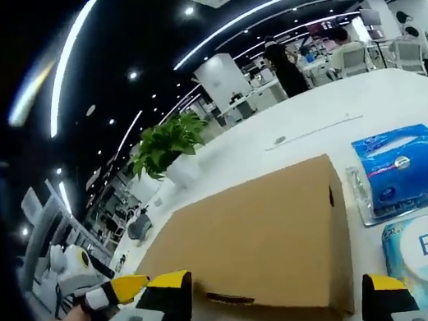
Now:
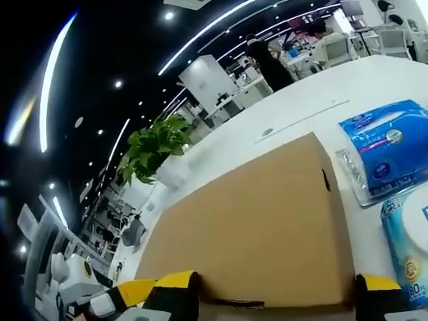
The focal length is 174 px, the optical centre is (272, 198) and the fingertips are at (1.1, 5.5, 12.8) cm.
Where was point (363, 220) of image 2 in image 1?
[365, 238]
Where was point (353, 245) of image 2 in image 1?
[354, 261]
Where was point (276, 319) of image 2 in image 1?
out of view
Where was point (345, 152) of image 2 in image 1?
[354, 170]
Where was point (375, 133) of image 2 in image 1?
[384, 158]
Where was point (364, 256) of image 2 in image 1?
[362, 272]
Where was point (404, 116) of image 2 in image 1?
[414, 142]
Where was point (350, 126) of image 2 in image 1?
[362, 147]
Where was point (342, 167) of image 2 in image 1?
[351, 184]
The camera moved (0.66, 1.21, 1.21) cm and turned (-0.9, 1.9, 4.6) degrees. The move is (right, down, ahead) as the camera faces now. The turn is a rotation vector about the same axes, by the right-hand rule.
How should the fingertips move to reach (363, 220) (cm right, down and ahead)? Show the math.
Match in image 1: (365, 238)
Lens distortion: too large to triangulate
Estimated depth ≈ 17.3 cm
Right of the camera ≈ 10.2 cm
Down from the camera ≈ 2.5 cm
From the fingertips = (right, down, depth) - fingertips = (10.2, 2.5, 17.3) - (1.1, 5.5, 12.8) = (9.1, -3.0, 4.5) cm
Between the fingers? no
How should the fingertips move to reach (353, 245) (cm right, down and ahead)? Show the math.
Match in image 1: (354, 261)
Lens distortion: too large to triangulate
Estimated depth ≈ 16.2 cm
Right of the camera ≈ 8.5 cm
Down from the camera ≈ 5.0 cm
From the fingertips = (right, down, depth) - fingertips = (8.5, 5.0, 16.2) - (1.1, 5.5, 12.8) = (7.4, -0.5, 3.4) cm
Between the fingers? no
